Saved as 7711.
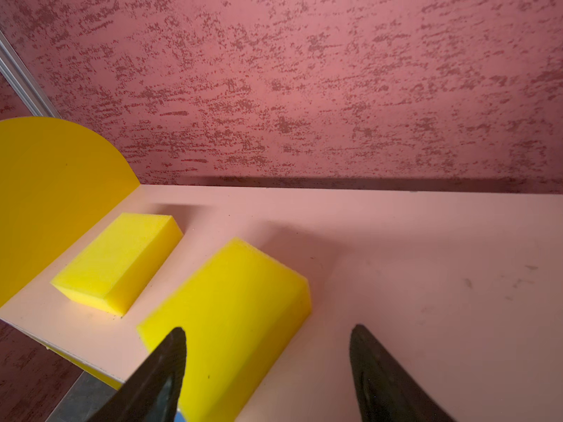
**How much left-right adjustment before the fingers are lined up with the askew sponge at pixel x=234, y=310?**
16 millimetres to the left

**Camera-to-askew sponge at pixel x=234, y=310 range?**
142 millimetres

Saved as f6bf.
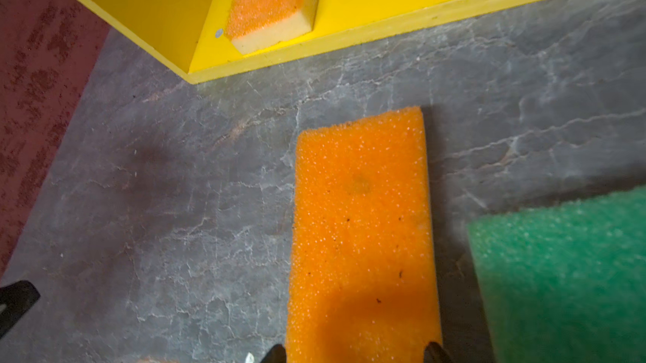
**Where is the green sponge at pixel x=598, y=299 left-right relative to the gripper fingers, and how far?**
81 millimetres to the right

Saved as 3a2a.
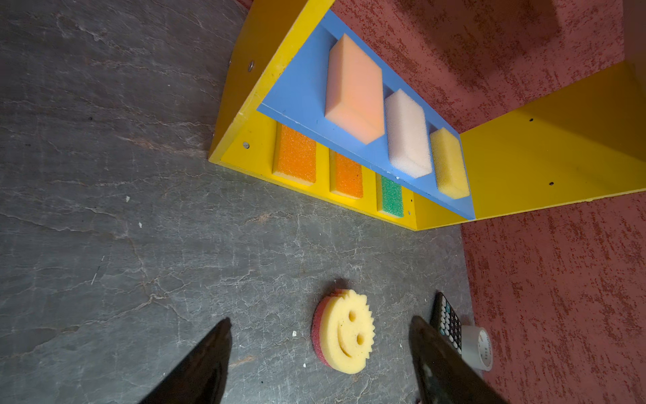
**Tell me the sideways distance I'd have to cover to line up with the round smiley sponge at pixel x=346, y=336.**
40 millimetres to the right

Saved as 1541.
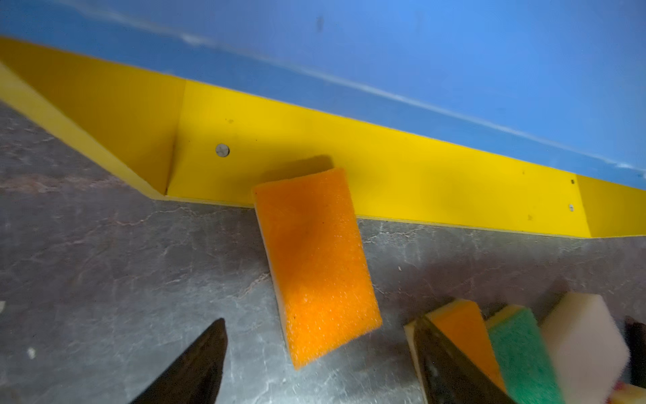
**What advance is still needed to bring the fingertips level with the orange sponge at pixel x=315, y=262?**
66 millimetres

